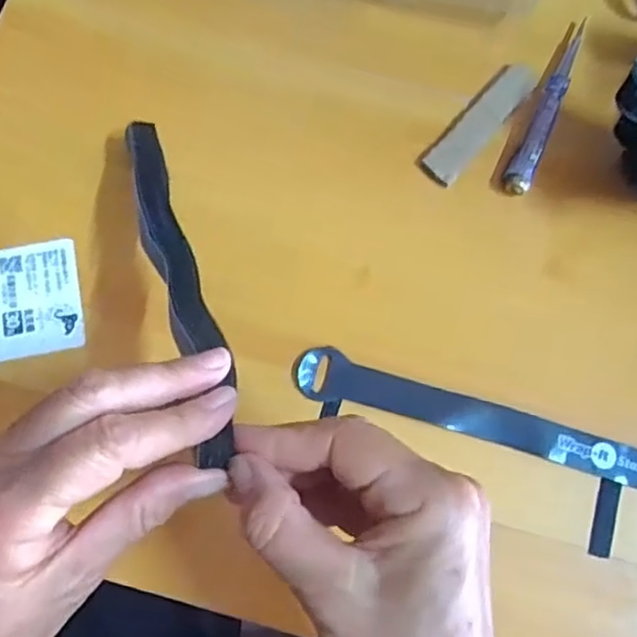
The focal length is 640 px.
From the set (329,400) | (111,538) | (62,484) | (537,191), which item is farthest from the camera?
(537,191)

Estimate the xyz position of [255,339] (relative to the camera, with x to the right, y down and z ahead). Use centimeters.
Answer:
(-4.0, 1.4, 41.1)

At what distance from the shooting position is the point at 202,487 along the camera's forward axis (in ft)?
0.745

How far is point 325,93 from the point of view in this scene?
0.397 meters

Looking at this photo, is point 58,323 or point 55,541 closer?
point 55,541

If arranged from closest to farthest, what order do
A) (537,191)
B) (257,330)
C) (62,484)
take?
1. (62,484)
2. (537,191)
3. (257,330)

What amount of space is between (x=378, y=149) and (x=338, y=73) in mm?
52

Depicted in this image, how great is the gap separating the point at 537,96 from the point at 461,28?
0.208ft

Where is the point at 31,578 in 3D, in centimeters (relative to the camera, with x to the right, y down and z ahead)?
(-8.9, 8.1, 20.1)

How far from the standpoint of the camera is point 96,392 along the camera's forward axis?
0.206m

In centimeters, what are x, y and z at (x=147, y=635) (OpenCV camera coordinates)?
(-10.9, 20.3, 41.2)

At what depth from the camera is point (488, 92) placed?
36.9 cm

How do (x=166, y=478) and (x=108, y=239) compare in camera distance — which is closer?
(x=166, y=478)

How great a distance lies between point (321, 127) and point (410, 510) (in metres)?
0.269

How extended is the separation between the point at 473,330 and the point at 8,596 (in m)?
0.273

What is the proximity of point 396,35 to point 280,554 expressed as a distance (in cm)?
31.6

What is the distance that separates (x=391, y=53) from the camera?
392mm

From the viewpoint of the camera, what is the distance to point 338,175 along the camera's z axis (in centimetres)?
40.2

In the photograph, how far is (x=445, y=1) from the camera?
390mm

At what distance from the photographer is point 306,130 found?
400 mm

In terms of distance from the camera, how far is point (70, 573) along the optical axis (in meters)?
0.209

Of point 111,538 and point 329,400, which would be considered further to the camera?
point 329,400

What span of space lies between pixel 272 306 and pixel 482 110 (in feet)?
0.564
